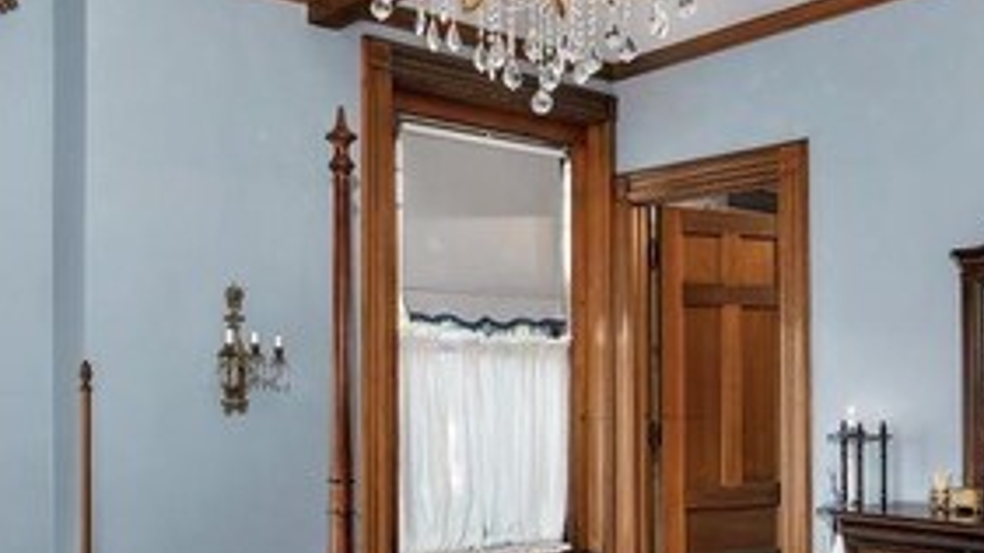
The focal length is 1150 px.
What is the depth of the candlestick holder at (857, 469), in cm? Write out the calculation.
Edges: (861, 418), (858, 512)
True size: about 32.7 cm
Size in pixels = sqrt((861 - 858)^2 + (512 - 418)^2) = 94 px
Depth = focal length * true size / size in pixels = 1150 * 32.7 / 94 = 400.1 cm
